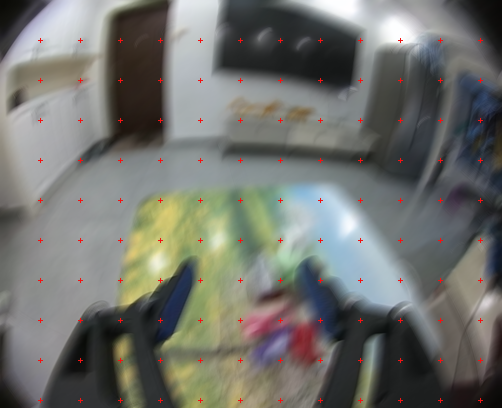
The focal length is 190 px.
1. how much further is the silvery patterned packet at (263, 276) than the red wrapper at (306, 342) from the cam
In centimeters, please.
7.4 cm
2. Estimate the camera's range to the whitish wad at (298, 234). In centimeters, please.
37.7 cm
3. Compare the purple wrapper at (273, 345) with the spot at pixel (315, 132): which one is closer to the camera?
The purple wrapper at (273, 345)
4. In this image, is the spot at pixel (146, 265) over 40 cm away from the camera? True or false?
False
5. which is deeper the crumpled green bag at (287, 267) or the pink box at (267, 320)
The crumpled green bag
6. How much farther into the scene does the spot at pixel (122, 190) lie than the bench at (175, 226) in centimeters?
86.0 cm
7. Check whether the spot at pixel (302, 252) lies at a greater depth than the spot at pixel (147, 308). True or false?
True
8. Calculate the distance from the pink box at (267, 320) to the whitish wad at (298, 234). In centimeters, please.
19.0 cm
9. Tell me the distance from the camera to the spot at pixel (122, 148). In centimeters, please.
189.2 cm
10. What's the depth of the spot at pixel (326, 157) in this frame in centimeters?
214.3 cm
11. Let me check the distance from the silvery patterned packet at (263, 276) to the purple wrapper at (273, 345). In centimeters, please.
11.3 cm
